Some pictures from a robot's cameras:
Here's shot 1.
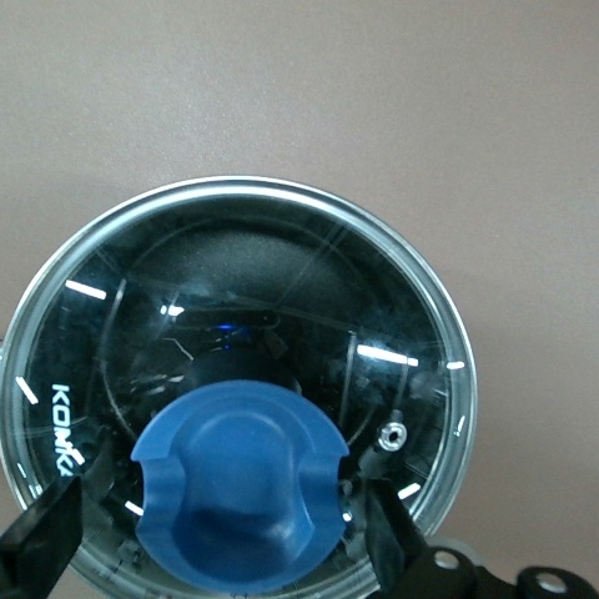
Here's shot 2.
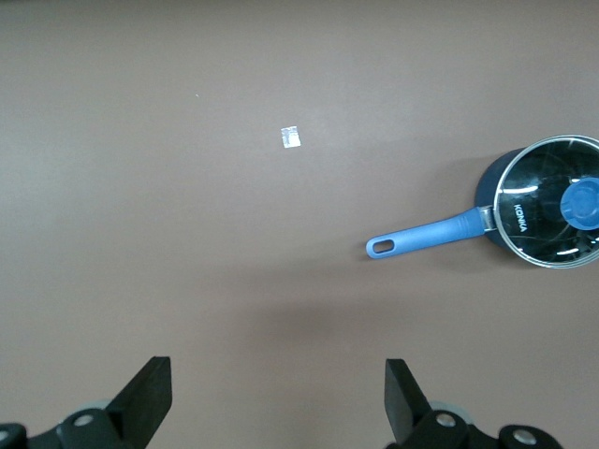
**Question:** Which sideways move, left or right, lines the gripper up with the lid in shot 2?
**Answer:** right

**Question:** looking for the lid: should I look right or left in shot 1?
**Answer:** left

